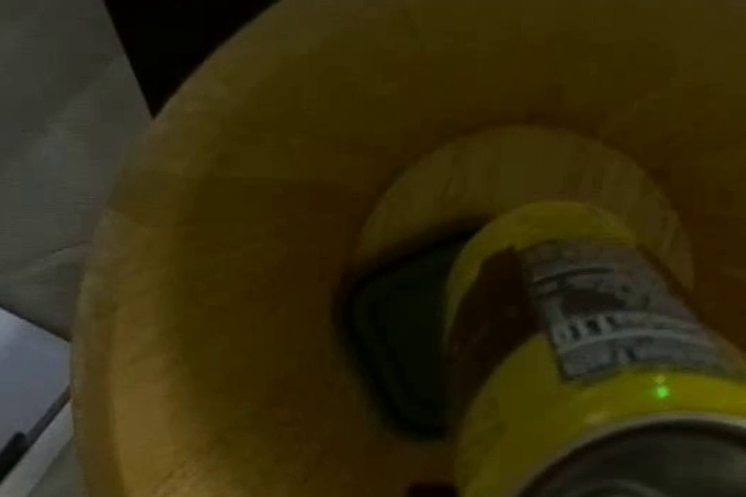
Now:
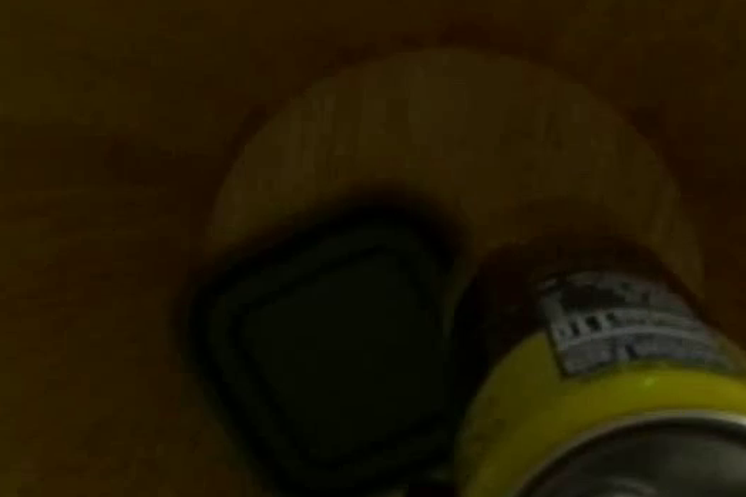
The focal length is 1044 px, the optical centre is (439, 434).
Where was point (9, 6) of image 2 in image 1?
[310, 117]
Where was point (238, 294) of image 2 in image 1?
[378, 287]
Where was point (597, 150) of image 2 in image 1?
[625, 193]
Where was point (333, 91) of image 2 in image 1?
[451, 151]
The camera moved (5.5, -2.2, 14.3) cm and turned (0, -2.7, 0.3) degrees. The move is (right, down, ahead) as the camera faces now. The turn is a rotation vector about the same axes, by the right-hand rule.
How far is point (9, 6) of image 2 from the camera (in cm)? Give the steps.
In image 1: (310, 117)
Lens distortion: small
Without the rotation = (310, 117) rotated by (0, 2.7, -0.3) degrees = (358, 119)
Parallax in x = 358 − 9 = 349 px
Pixels from centre = 358 − 439 = -81 px
Depth = (focal length × move right − pixels from centre × move ahead) / parallax = (1044 × 5.5 − (-81) × 14.3) / 349 = (5742 − (-1158.3)) / 349 = 6900.3 / 349 = 19.8 cm
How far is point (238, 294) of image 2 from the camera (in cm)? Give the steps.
In image 1: (378, 287)
Lens distortion: small
Without the rotation = (378, 287) rotated by (0, 2.7, -0.3) degrees = (426, 287)
Parallax in x = 426 − 238 = 188 px
Pixels from centre = 426 − 439 = -13 px
Depth = (focal length × move right − pixels from centre × move ahead) / parallax = (1044 × 5.5 − (-13) × 14.3) / 188 = (5742 − (-185.9)) / 188 = 5927.9 / 188 = 31.5 cm
